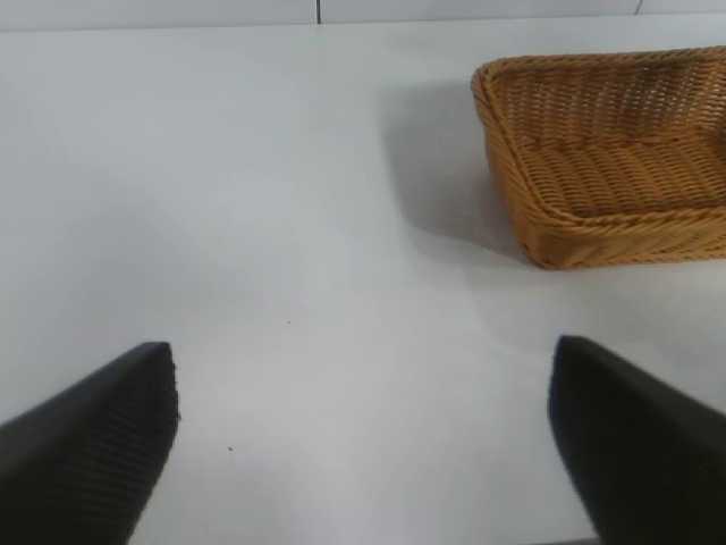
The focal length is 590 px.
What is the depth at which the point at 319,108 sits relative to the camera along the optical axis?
0.578 meters

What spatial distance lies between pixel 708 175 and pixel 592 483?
0.509 m

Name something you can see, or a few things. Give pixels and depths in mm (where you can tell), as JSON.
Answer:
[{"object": "basket", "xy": [601, 217]}, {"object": "white table", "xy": [285, 227], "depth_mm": 480}]

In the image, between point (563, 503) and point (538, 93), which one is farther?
point (538, 93)

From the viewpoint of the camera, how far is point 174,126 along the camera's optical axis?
54.8cm

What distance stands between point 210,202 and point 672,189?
0.398 m

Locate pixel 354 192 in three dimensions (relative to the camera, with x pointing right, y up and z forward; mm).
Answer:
(-14, 56, 510)

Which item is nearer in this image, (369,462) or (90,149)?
(369,462)

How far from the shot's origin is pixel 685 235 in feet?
1.331

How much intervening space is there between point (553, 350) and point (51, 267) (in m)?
0.376

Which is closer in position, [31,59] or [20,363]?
[20,363]

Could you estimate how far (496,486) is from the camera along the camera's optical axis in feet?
1.181

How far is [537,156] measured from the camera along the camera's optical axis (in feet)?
1.748

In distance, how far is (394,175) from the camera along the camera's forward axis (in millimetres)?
525

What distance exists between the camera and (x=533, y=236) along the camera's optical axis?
434mm

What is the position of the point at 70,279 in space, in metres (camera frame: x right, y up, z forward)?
(-0.221, -0.017, 0.436)

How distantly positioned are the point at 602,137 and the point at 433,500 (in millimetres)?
370

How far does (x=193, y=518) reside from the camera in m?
0.339
